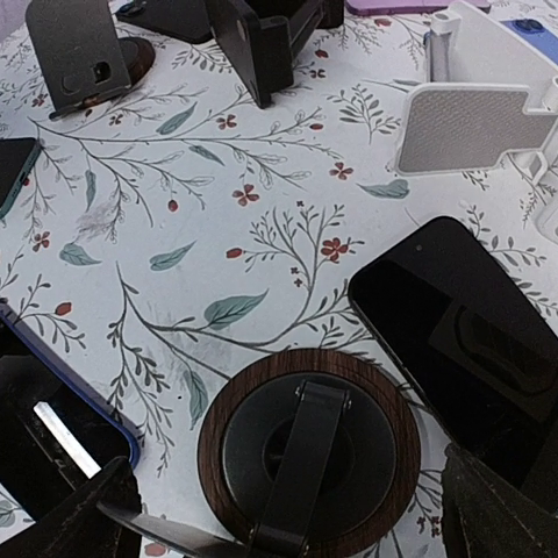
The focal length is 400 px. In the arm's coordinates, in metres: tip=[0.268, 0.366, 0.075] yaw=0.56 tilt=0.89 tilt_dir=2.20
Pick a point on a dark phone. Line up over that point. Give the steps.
Dark phone: at (499, 380)
Going straight down, the gripper lands at: (298, 472)
Offset right in the image ≈ 0.088 m
Offset up in the image ≈ 0.030 m
Image right, in the arm's axes = (cos(yaw), sin(yaw)) = (cos(0.56), sin(0.56)) = (0.847, 0.531)
Image up, in the arm's axes = (-sin(yaw), cos(yaw)) = (-0.531, 0.847)
Move = offset right × image right + offset up × image up = 0.088 × (0.847, 0.531) + 0.030 × (-0.531, 0.847) = (0.059, 0.072) m
New position = tip + move = (0.268, 0.366) + (0.059, 0.072) = (0.327, 0.438) m
Distance to move = √(0.059² + 0.072²) = 0.093 m
Lined up already (within 0.02 m)? 0.093 ≥ 0.02, so no
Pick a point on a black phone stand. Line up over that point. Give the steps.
Black phone stand: at (262, 35)
Going straight down, the gripper lands at: (298, 472)
Offset right in the image ≈ -0.011 m
Offset up in the image ≈ 0.210 m
Image right, in the arm's axes = (cos(yaw), sin(yaw)) = (cos(0.56), sin(0.56)) = (0.847, 0.531)
Image up, in the arm's axes = (-sin(yaw), cos(yaw)) = (-0.531, 0.847)
Move = offset right × image right + offset up × image up = -0.011 × (0.847, 0.531) + 0.210 × (-0.531, 0.847) = (-0.121, 0.172) m
New position = tip + move = (0.268, 0.366) + (-0.121, 0.172) = (0.147, 0.538) m
Distance to move = √((-0.121)² + 0.172²) = 0.210 m
Lined up already (within 0.02 m)? 0.210 ≥ 0.02, so no
